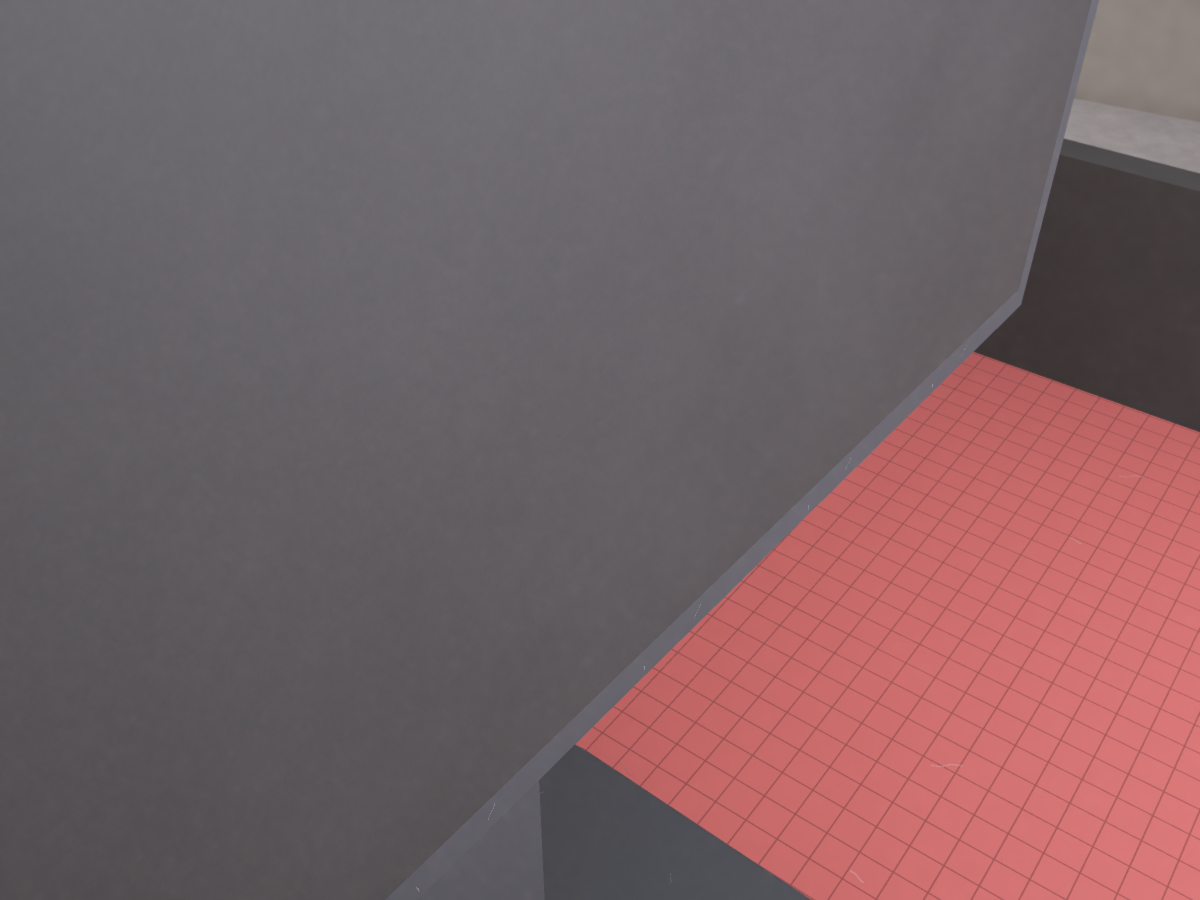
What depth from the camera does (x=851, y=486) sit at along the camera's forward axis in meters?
0.584

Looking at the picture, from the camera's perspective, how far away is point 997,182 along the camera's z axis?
36.9cm

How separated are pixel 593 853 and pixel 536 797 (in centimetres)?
12.0

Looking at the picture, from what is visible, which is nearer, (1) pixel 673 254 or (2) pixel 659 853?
(1) pixel 673 254

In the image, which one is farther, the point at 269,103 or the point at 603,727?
the point at 603,727

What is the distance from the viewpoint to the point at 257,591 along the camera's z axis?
17.7 cm

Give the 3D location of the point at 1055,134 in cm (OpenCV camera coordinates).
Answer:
(15.1, -10.4, 39.6)

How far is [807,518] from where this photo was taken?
565 millimetres

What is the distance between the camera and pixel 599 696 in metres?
0.288

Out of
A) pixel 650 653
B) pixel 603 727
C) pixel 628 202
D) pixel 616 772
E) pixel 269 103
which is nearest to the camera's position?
pixel 269 103

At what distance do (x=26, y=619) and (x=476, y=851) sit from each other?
0.169 meters

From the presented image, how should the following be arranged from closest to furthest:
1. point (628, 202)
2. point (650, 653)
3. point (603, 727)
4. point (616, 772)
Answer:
point (628, 202), point (650, 653), point (616, 772), point (603, 727)

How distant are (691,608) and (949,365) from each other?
0.151m

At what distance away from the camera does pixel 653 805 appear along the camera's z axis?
1.405 feet

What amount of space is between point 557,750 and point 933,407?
411mm

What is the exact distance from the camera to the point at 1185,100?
3114mm

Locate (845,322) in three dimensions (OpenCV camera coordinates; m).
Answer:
(0.065, -0.034, 0.316)

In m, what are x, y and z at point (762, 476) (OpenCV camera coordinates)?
(0.043, 0.007, 0.313)

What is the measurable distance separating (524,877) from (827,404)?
0.497 feet

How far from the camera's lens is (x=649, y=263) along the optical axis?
227mm

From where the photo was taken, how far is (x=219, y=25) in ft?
0.442

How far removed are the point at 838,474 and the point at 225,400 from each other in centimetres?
23.8

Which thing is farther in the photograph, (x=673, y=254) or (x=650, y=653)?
(x=650, y=653)
